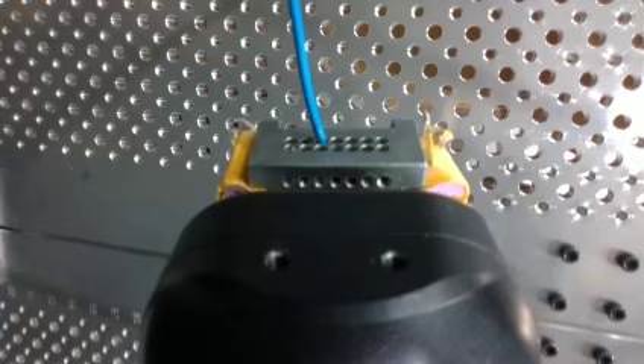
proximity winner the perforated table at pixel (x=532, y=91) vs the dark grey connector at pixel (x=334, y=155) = The dark grey connector
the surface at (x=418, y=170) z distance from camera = 10.4 centimetres
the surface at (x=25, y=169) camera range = 34.4 centimetres
